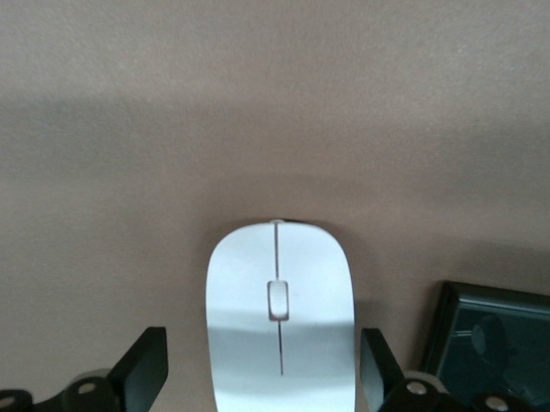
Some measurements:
* **measured depth of the spot at (163, 145):** 15.2cm
* **the spot at (139, 120) depth:** 15.0cm
* **the spot at (196, 125) depth:** 14.9cm
* **camera-to-spot at (331, 275) distance:** 13.9cm
